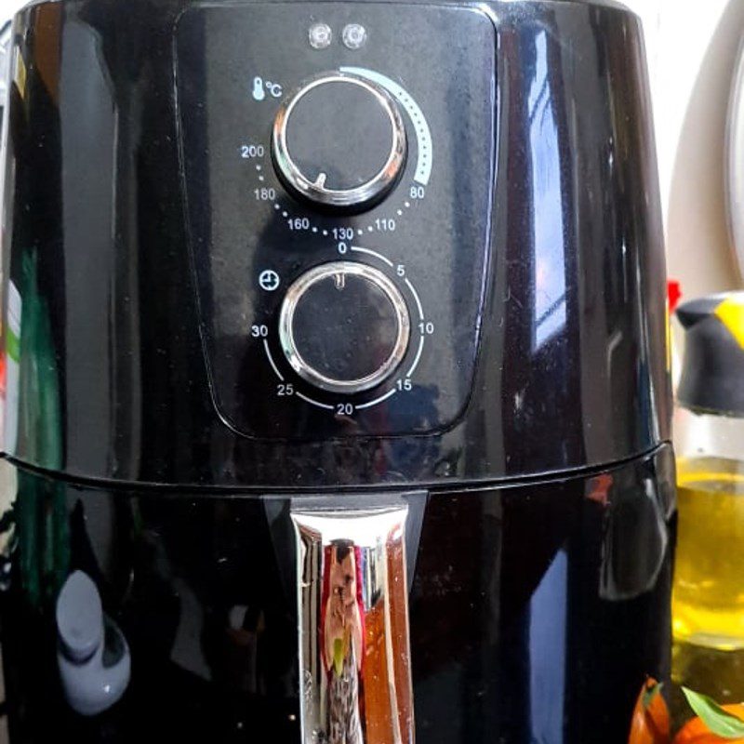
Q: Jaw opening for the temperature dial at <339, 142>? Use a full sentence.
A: The real-world width of the temperature dial at <339, 142> is close to 0.050 meters.
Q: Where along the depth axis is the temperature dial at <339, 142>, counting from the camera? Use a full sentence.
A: The estimated depth of the temperature dial at <339, 142> from the camera is 0.570 meters.
